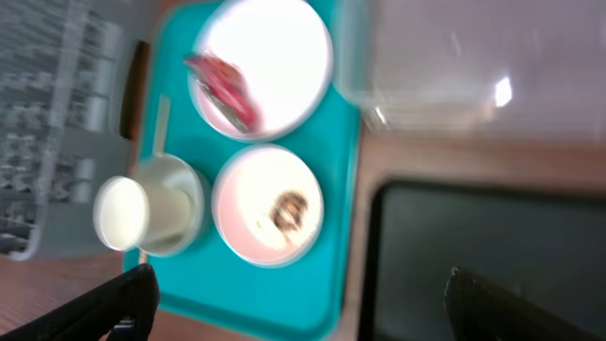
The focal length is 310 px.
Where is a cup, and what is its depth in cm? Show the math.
Position in the image: (142, 214)
Opposite edges: (93, 208), (186, 227)
Apparent span = √((186 − 93)² + (227 − 208)²) = 95 px
Physical span ≈ 10.4 cm
Depth = focal length × physical span / apparent span = 310 × 10.4 / 95 = 33.9 cm
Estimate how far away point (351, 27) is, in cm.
25.4
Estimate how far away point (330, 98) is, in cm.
35.6
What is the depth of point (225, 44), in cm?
40.1
